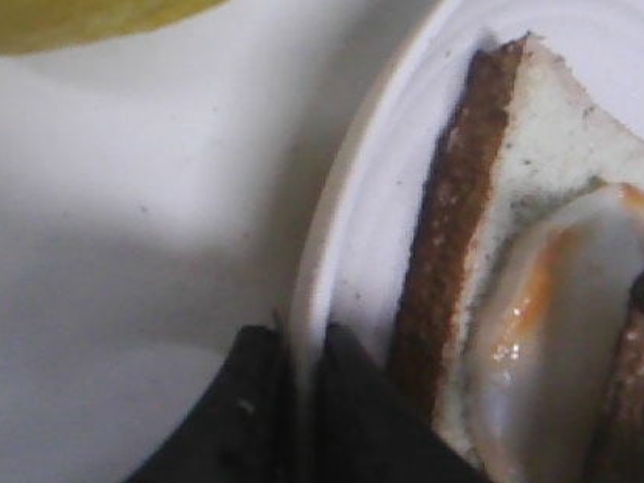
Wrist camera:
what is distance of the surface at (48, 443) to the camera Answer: 0.117 meters
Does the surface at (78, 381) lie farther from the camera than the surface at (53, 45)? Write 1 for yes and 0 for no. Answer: 1
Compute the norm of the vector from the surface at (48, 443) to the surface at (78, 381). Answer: 0.010 meters
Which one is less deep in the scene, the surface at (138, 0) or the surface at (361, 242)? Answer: the surface at (138, 0)
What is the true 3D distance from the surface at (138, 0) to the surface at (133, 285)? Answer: 0.057 meters
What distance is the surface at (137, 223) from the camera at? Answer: 0.127 meters
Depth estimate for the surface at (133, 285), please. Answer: 0.127 meters
